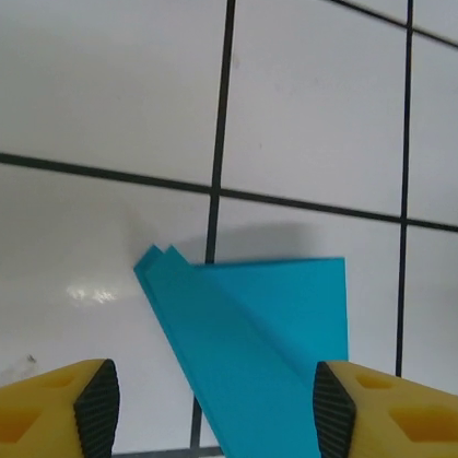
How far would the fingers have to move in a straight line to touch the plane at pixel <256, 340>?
2.8 in.
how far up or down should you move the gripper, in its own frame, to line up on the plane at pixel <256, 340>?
1.5 in down.
